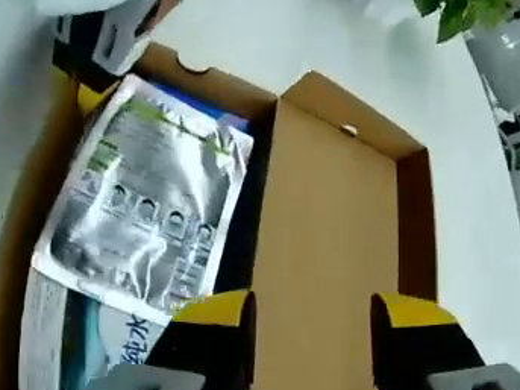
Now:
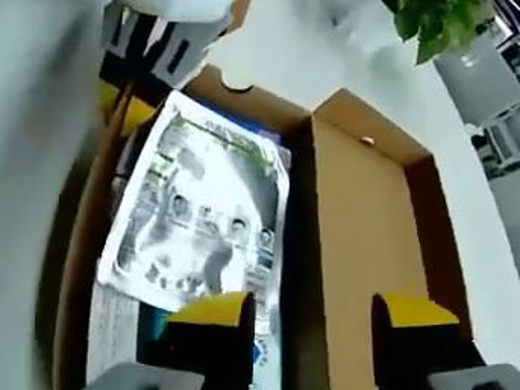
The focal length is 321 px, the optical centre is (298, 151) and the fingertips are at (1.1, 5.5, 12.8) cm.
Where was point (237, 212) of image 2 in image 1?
[176, 204]
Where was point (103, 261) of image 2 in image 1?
[38, 248]
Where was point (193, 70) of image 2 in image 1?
[129, 55]
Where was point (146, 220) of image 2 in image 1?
[82, 210]
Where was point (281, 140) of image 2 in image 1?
[246, 126]
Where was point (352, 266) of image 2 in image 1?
[304, 266]
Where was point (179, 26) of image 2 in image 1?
[110, 16]
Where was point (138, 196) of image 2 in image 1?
[77, 185]
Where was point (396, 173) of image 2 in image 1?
[385, 166]
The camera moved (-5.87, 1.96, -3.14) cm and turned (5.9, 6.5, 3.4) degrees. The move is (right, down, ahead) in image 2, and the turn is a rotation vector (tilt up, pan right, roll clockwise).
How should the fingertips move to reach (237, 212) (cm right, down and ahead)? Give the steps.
Match in image 1: (176, 204)
Lens distortion: small
Corrected for the turn = (176, 204) rotated by (-5.9, -6.5, -3.4) degrees = (133, 251)
Disparity in x = 133 - 237 = -104 px
Pixels from centre = 133 - 298 = -165 px
Depth = (focal length * move right - pixels from centre * move ahead) / disparity = (321 * (-5.87) - (-165) * (-3.14)) / (-104) = (-1884.27 - 518.1) / (-104) = -2402.37 / (-104) = 23.1 cm
Right of the camera: about -4.6 cm
Down from the camera: about 4.5 cm
From the fingertips = (right, down, depth) - fingertips = (-4.6, 4.5, 23.1) - (1.1, 5.5, 12.8) = (-5.7, -1.0, 10.3) cm
Would closing now pinch that exact spot? no
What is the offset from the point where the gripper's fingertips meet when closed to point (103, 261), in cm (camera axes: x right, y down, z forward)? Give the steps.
Match in image 1: (38, 248)
Lens distortion: too large to triangulate
Depth: about 14.5 cm
Right of the camera: about -10.7 cm
Down from the camera: about 6.0 cm
From the fingertips = (right, down, depth) - fingertips = (-10.7, 6.0, 14.5) - (1.1, 5.5, 12.8) = (-11.8, 0.5, 1.7) cm
Would closing now pinch that exact spot? no
